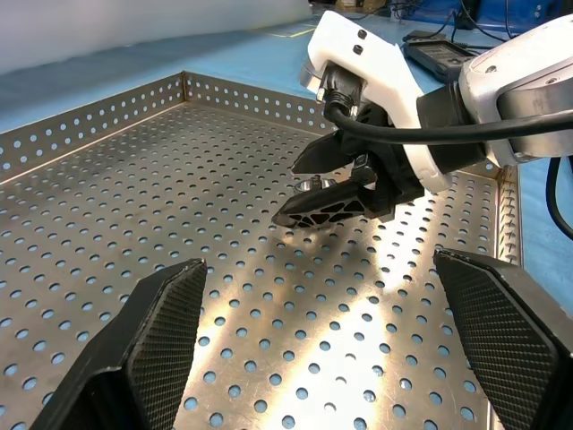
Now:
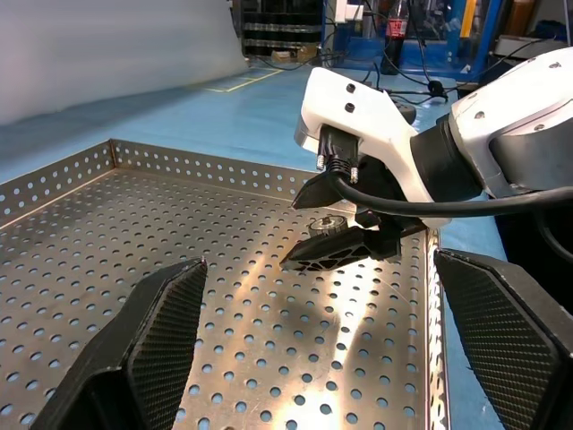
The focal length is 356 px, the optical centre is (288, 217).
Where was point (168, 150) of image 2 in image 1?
[239, 86]
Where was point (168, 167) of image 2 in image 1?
[237, 102]
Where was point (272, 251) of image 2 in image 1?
hidden
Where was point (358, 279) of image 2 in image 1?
[425, 222]
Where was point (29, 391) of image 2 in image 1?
[123, 279]
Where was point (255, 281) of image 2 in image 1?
hidden
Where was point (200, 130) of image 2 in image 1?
[265, 72]
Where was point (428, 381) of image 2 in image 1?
hidden
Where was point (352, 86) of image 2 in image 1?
moved
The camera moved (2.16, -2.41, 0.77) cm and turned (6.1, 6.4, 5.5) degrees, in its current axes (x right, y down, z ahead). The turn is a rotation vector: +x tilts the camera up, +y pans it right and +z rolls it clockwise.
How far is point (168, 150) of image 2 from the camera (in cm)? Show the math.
Same point in image 1: (239, 86)
Lens distortion: small
Corrected for the turn = (239, 86) rotated by (-6.1, -6.4, -5.5) degrees = (189, 132)
Shift in x = 189 - 168 = 21 px
Pixels from centre = 189 - 288 = -99 px
Depth = (focal length × move right - pixels from centre × move ahead) / shift = (356 × 2.16 - (-99) × 0.77) / 21 = (768.96 - (-76.23)) / 21 = 845.19 / 21 = 40.2 cm
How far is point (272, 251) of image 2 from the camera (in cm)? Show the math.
Same point in image 1: hidden, so can't triangulate
Depth ≈ 30.5 cm
